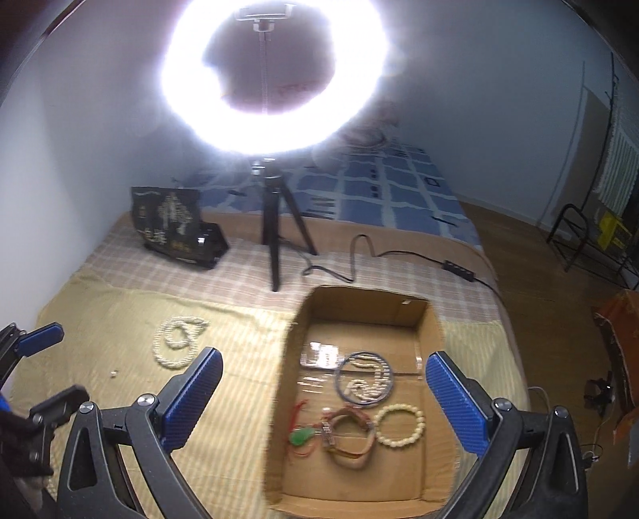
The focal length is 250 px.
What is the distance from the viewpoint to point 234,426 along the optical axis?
9.25 inches

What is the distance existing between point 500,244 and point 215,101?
1503 mm

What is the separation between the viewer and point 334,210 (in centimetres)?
60.9

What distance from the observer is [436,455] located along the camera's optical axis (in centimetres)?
18.9

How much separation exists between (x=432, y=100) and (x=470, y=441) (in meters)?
1.632

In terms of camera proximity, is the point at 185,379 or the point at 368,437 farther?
the point at 368,437

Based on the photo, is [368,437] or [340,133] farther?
[340,133]

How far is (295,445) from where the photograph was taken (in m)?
0.221

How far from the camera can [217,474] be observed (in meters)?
0.190

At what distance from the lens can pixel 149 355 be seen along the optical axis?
28.7cm

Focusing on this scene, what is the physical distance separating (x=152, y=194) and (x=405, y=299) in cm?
48.0

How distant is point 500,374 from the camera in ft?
0.895

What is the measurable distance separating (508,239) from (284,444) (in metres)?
1.618

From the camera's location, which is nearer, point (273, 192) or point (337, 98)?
point (337, 98)

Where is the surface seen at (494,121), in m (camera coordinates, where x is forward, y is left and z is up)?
(1.029, -1.095, 0.999)

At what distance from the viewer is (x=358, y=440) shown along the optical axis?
8.95 inches

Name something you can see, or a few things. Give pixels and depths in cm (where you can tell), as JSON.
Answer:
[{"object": "shallow cardboard box", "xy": [433, 319], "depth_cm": 28.8}, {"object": "brown watch", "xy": [351, 437], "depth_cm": 23.1}, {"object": "black tripod", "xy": [275, 224], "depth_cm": 36.0}, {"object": "tiny bead", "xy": [114, 373]}, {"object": "cream bead bracelet", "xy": [399, 424]}]

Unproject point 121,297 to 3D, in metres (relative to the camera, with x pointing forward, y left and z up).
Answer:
(0.350, 0.381, -0.036)
